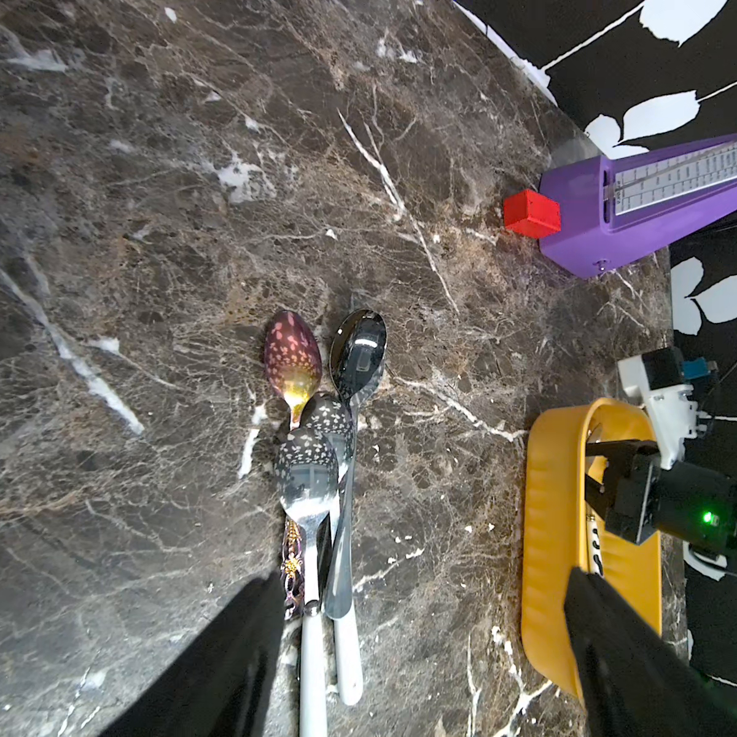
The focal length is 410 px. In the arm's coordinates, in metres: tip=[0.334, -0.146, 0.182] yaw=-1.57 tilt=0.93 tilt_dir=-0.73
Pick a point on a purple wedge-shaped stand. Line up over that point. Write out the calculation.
Purple wedge-shaped stand: at (662, 198)
Spot straight below the gripper: (208, 503)
Gap right in the picture ≈ 0.340 m
Gap up in the picture ≈ 0.234 m
Picture right, in the arm's axes = (cos(yaw), sin(yaw)) = (cos(-1.57), sin(-1.57)) = (0.001, -1.000)
Picture up, in the arm's axes = (-sin(yaw), cos(yaw)) = (1.000, 0.001)
Move = gap right × picture right + gap up × picture up = 0.340 × (0.001, -1.000) + 0.234 × (1.000, 0.001) = (0.234, -0.340) m
New position = tip + move = (0.334, -0.146) + (0.234, -0.340) = (0.568, -0.486) m
Length of the move = √(0.234² + (-0.340)²) = 0.413 m
Lined up before the move (within 0.02 m)? 0.413 ≥ 0.02, so no
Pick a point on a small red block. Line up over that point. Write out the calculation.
Small red block: at (532, 214)
Spot straight below the gripper: (208, 503)
Gap right in the picture ≈ 0.261 m
Gap up in the picture ≈ 0.227 m
Picture right, in the arm's axes = (cos(yaw), sin(yaw)) = (cos(-1.57), sin(-1.57)) = (0.001, -1.000)
Picture up, in the arm's axes = (-sin(yaw), cos(yaw)) = (1.000, 0.001)
Move = gap right × picture right + gap up × picture up = 0.261 × (0.001, -1.000) + 0.227 × (1.000, 0.001) = (0.227, -0.261) m
New position = tip + move = (0.334, -0.146) + (0.227, -0.261) = (0.561, -0.407) m
Length of the move = √(0.227² + (-0.261)²) = 0.346 m
Lined up before the move (within 0.02 m)? 0.346 ≥ 0.02, so no
